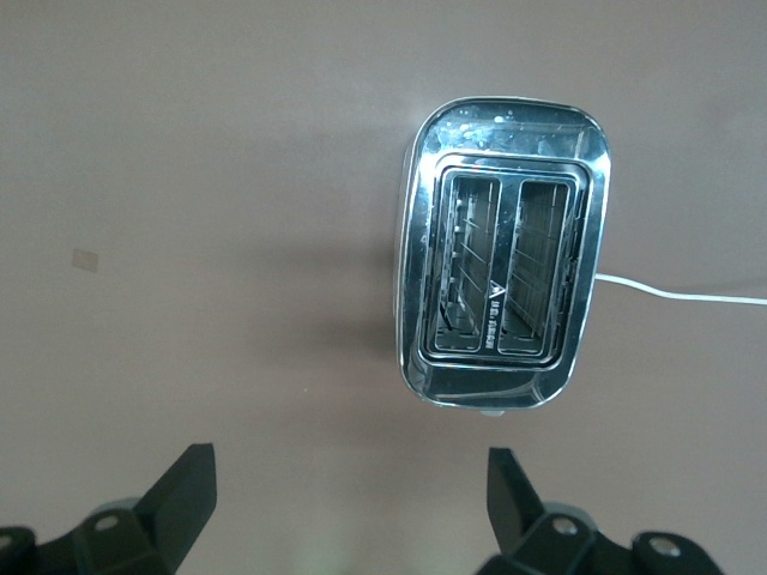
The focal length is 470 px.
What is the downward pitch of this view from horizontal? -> 77 degrees
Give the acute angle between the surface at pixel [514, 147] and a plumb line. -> 87 degrees
